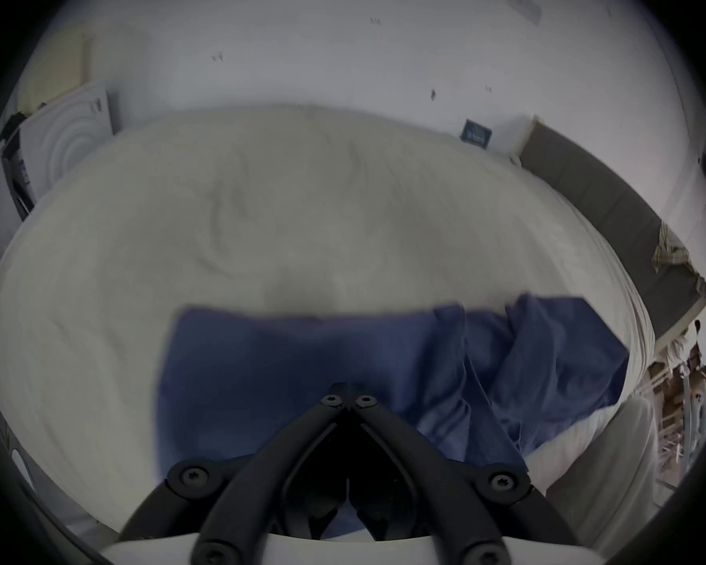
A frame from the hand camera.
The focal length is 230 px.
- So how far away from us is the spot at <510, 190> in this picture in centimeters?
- About 48.5 centimeters.
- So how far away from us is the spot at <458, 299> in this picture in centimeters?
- About 20.9 centimeters.
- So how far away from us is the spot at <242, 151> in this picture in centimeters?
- About 31.7 centimeters.
